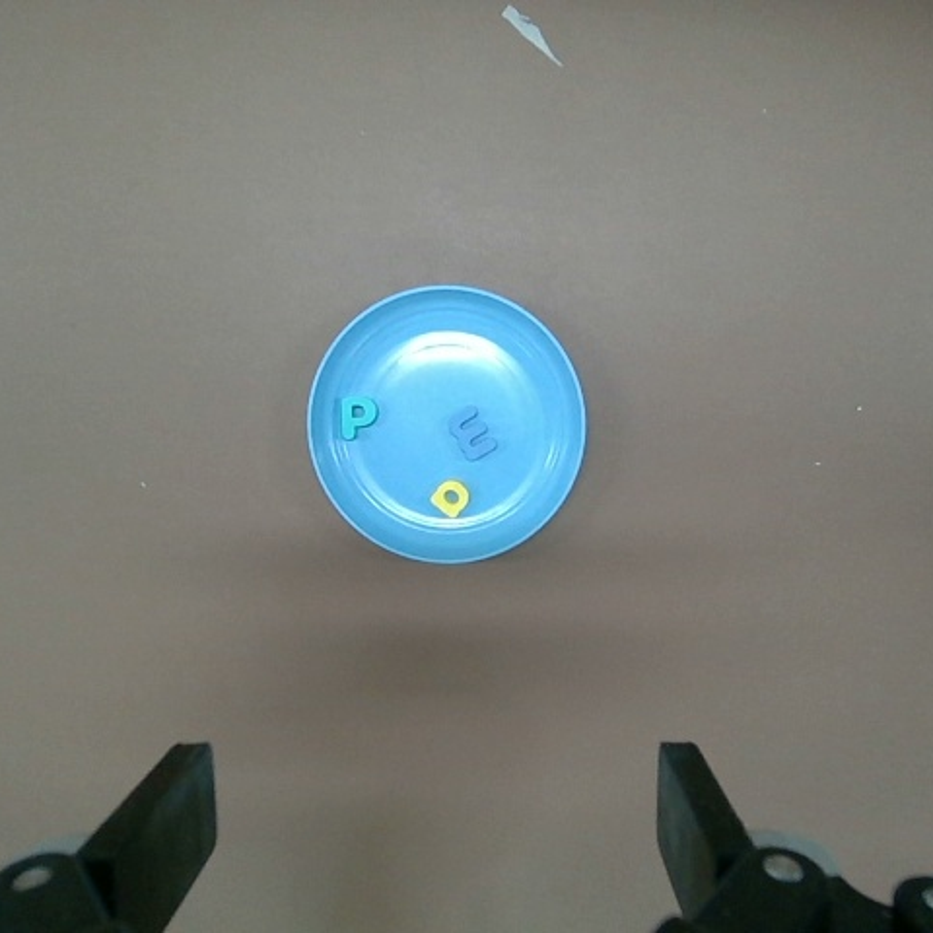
Question: Is the blue plate at pixel x=448, y=426 higher or lower than the gripper's aim point in the wrist camera, and by what distance?
Answer: 2.5 in up

Question: How much more forward travel do the fingers need to be level with the blue plate at pixel x=448, y=426?
Answer: 15.6 in

